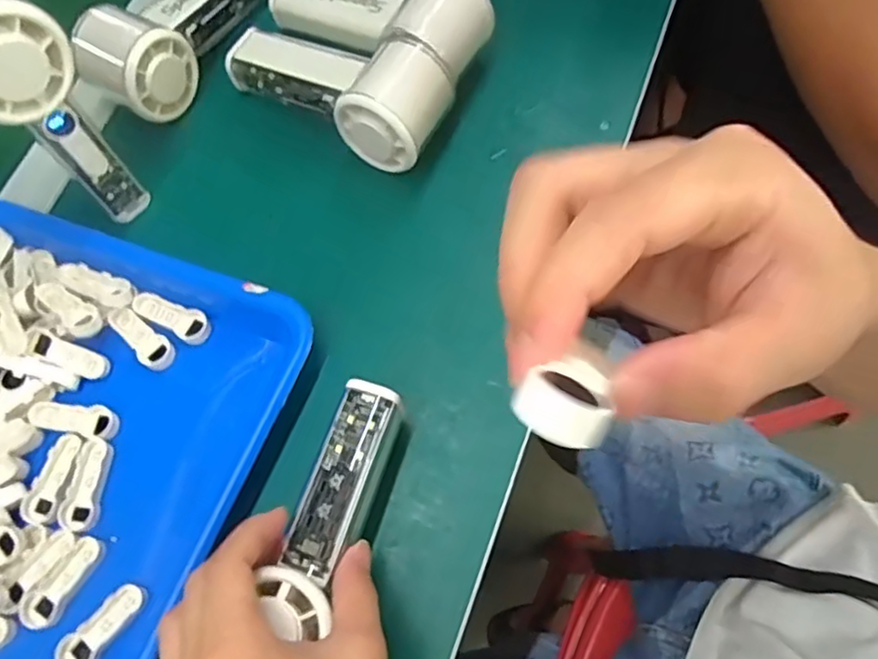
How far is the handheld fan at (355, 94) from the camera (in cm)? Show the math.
Edge pixels: (247, 30), (432, 137)
Real span ≈ 13.8 cm
Apparent span = √((432 − 247)² + (137 − 30)²) = 214 px
Focal length ≈ 640 px
Distance = focal length × real span ÷ apparent span = 640 × 13.8 ÷ 214 = 41.3 cm
